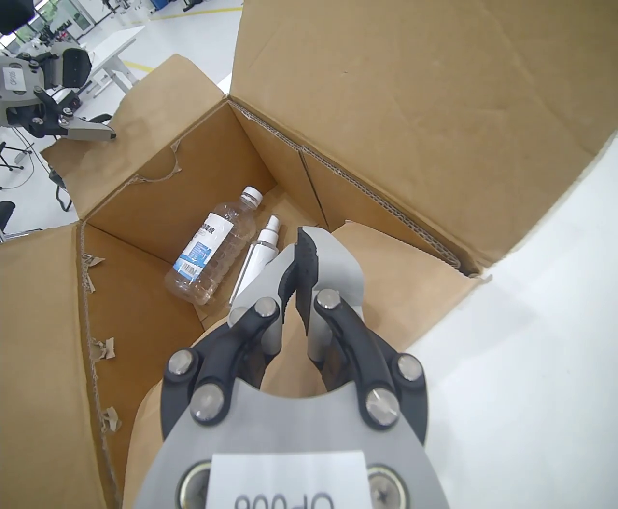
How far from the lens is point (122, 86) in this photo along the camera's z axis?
200.9 cm

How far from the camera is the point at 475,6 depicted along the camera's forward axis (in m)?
0.100

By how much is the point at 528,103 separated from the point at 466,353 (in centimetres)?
21.6

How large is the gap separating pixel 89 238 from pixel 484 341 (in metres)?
0.418

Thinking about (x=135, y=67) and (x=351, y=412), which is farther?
(x=135, y=67)

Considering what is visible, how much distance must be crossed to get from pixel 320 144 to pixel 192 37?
408.7 centimetres

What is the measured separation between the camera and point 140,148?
26.6 cm

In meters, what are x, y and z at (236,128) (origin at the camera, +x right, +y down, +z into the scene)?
(-0.087, -0.158, 0.311)

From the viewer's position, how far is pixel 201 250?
1.011 feet

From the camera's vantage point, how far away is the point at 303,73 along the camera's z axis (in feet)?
0.601

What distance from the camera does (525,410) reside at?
181 millimetres

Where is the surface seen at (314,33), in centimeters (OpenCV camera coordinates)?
(1.0, -16.0, 16.6)

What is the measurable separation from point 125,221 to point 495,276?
42.3cm

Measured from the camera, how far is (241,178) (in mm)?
358

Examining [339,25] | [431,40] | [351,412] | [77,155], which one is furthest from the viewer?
[77,155]

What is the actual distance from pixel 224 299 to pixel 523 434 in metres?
0.351

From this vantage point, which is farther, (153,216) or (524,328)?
(153,216)

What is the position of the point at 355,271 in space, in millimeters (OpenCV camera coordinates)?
(22, 11, 96)

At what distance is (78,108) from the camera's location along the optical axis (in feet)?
10.463

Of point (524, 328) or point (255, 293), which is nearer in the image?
point (255, 293)

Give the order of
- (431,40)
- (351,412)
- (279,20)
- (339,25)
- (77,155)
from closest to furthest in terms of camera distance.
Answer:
(351,412), (431,40), (339,25), (279,20), (77,155)

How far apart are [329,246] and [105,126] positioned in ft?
1.090

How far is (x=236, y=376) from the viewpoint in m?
0.066
